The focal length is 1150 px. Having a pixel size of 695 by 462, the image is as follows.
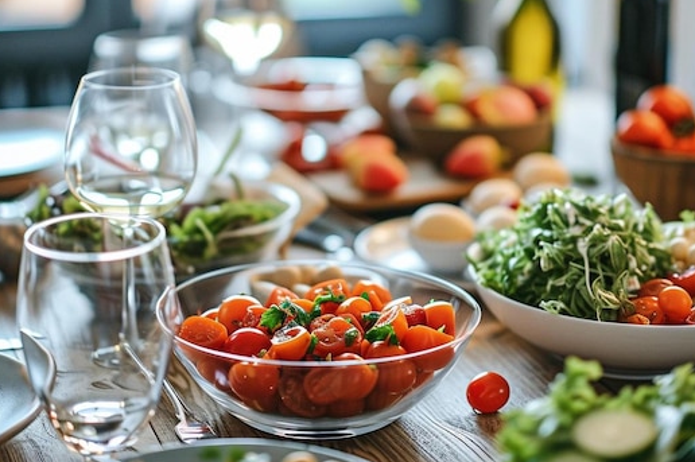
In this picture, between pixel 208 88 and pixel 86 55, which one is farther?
pixel 86 55

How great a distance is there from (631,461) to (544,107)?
4.90ft

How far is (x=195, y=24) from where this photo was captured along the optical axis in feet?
7.78

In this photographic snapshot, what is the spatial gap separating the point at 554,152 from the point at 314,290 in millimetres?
1183

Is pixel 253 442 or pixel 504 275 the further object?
pixel 504 275

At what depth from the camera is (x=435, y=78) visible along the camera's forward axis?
224cm

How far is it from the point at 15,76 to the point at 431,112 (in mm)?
1893

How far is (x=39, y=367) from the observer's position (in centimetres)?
92

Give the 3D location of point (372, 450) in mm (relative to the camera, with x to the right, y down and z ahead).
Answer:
(23, 202, 1054)

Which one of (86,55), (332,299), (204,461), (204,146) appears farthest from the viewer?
(86,55)

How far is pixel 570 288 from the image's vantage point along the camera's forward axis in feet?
3.98

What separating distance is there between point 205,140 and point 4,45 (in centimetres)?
151

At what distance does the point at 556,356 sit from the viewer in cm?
126

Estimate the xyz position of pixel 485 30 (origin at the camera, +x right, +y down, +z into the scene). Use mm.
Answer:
(481, -699, 3997)

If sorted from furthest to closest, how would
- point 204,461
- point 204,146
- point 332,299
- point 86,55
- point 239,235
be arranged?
point 86,55, point 204,146, point 239,235, point 332,299, point 204,461

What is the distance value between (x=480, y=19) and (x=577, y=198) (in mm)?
2805

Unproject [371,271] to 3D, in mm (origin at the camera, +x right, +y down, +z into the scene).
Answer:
(27, 46, 1305)

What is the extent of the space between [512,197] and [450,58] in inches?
33.8

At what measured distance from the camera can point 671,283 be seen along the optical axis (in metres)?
1.23

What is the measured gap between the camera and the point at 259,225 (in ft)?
4.88

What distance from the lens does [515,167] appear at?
7.00 ft

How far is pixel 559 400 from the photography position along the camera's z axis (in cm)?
79
